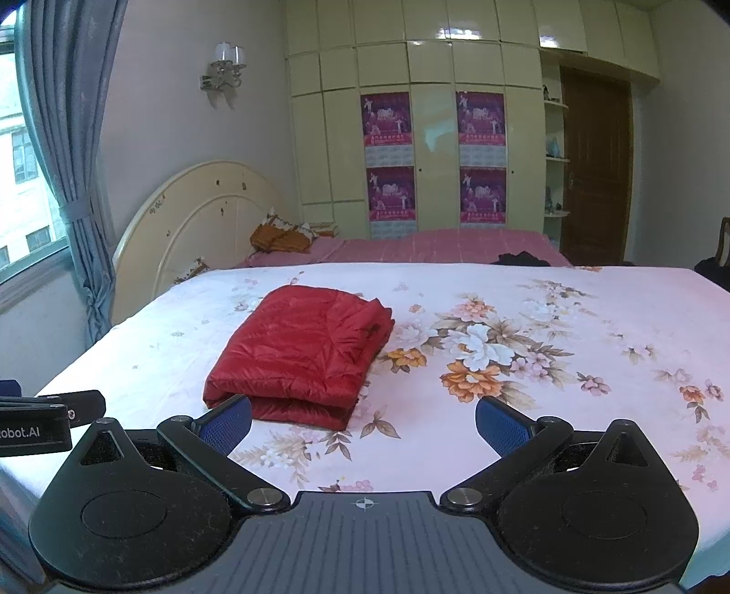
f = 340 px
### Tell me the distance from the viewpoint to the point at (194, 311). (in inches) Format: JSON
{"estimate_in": 30.2}

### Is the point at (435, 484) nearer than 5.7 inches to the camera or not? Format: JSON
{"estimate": false}

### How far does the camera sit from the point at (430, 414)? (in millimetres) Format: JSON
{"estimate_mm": 432}

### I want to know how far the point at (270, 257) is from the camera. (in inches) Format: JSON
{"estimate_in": 74.3}

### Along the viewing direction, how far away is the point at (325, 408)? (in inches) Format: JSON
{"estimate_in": 16.8}

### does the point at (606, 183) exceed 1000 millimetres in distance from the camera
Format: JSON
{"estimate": true}

